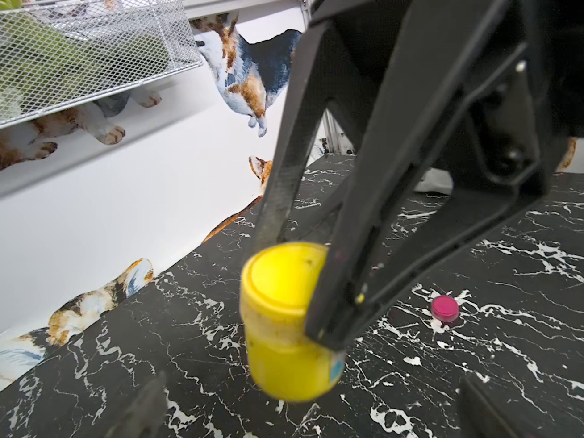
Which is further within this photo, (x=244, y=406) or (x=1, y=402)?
(x=1, y=402)

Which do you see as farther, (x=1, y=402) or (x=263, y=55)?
(x=263, y=55)

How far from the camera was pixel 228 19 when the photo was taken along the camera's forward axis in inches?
27.91

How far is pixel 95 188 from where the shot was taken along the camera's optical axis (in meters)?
0.59

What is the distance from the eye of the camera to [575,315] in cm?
33.1

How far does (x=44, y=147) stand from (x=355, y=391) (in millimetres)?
598

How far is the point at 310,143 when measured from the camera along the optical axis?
96 millimetres

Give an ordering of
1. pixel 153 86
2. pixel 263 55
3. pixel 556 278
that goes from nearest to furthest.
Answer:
pixel 556 278, pixel 153 86, pixel 263 55

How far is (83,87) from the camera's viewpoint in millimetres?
446

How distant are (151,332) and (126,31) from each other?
1.472 ft

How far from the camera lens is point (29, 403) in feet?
1.50

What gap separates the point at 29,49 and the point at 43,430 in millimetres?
458

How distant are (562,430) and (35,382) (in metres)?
0.68

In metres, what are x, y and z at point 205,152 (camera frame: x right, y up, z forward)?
(-0.200, 0.146, 0.723)

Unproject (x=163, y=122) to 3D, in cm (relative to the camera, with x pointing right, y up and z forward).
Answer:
(-26.6, 18.9, 65.2)

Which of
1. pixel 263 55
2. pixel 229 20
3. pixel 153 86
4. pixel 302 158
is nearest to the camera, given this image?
pixel 302 158

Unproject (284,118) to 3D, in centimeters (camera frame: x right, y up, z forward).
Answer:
(-0.2, 3.0, 9.7)

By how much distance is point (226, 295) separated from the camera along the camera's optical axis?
52.7 cm

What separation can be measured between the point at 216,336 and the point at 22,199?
15.00 inches

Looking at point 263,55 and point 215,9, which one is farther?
point 263,55

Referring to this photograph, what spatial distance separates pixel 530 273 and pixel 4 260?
80.1 cm

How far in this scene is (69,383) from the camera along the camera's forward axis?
0.47 meters

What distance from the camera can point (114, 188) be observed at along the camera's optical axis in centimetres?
60.9
